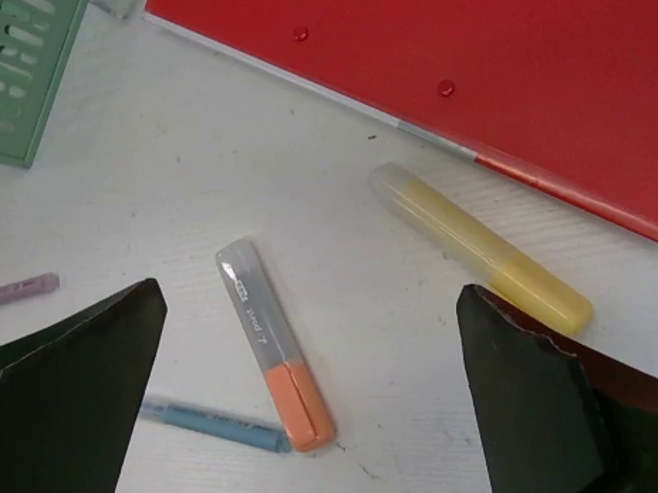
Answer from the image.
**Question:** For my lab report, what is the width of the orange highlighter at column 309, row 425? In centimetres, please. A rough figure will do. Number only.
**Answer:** 2

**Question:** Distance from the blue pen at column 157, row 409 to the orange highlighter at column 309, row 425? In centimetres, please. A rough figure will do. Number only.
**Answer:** 11

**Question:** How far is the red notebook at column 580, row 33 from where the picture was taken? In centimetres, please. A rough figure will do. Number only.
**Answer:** 24

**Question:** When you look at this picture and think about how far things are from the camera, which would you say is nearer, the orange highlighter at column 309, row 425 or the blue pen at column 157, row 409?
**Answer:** orange highlighter

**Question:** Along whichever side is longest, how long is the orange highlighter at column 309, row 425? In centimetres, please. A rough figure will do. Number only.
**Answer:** 12

